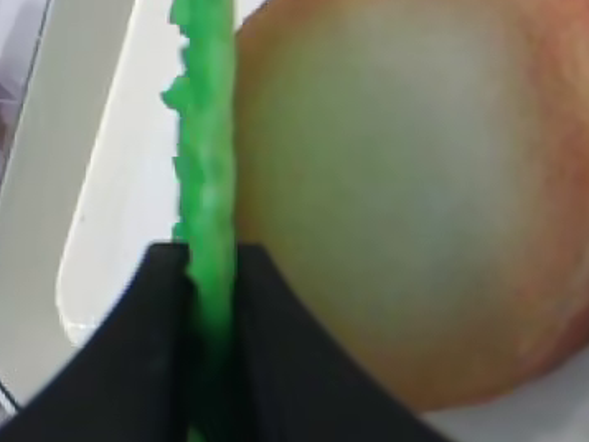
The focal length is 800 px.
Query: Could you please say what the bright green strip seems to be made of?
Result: Possibly plastic or rubber
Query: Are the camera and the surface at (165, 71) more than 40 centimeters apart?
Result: No.
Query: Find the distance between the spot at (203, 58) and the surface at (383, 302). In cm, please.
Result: Approx. 6.7 centimeters.
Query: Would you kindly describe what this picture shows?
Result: A blurry close-up shows a bright green strip with a ragged edge at a dark gripper, beside a large rounded object with a pale greenish middle and reddish-brown edges, over a white surface.
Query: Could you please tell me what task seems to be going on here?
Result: The gripper seems to be handling a thin green item close to a large rounded object, perhaps to pick it up or put it down.
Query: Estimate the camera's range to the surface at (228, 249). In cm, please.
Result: Approx. 11.3 centimeters.
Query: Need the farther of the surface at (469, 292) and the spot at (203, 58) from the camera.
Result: The surface at (469, 292).
